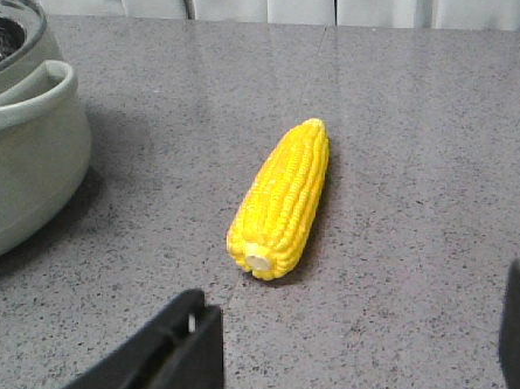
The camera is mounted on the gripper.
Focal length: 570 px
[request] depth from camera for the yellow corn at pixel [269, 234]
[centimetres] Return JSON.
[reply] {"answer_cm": 36.6}
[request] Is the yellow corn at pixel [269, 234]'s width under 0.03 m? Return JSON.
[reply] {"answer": false}
